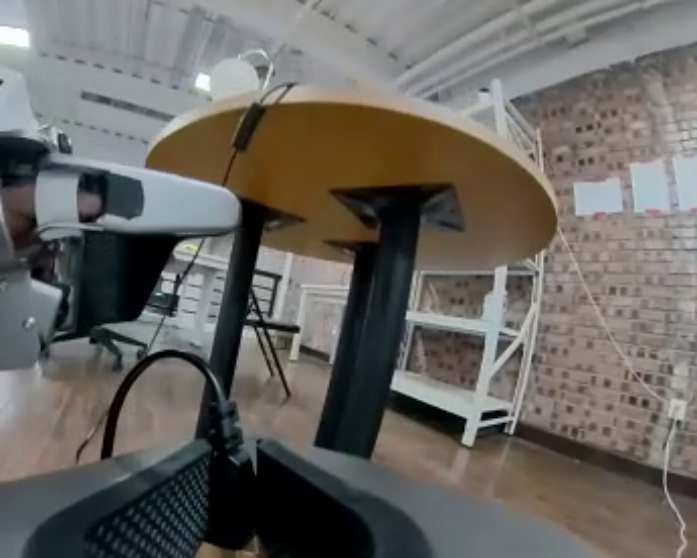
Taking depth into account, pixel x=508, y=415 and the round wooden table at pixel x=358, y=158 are 1.77 meters apart.
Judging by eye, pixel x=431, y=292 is 2.31 meters from the camera.
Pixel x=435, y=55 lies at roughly 1.95 meters from the camera.
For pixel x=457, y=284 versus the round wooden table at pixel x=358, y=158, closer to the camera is the round wooden table at pixel x=358, y=158.
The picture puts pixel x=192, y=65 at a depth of 2.39 meters.
